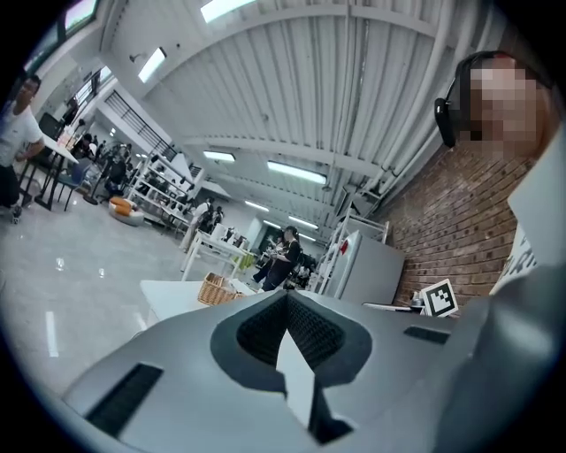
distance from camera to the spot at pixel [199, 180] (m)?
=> 4.394 meters
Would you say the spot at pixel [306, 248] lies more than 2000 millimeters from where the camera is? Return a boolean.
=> true
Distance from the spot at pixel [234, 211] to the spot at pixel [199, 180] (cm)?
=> 183.6 centimeters
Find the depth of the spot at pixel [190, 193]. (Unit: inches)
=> 165.0 inches
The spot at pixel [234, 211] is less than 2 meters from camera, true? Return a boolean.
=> false
